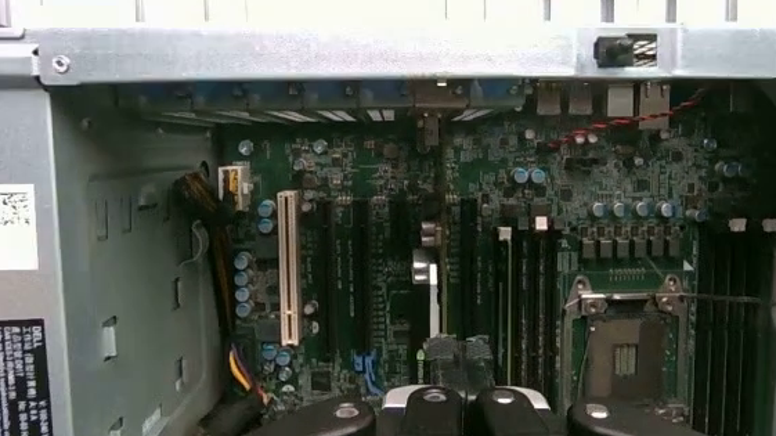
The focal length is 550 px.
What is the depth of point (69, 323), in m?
0.169
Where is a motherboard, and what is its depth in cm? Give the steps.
Pixel: (531, 231)
Edge pixels: (234, 246), (699, 254)
Span in the image = sqrt((699 - 234)**2 + (254 - 246)**2) = 465 px
Physical span ~ 27.4 cm
Depth = focal length * physical span / span in the image = 550 * 27.4 / 465 = 32.4 cm
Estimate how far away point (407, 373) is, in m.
0.320
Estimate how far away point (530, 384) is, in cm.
32.1
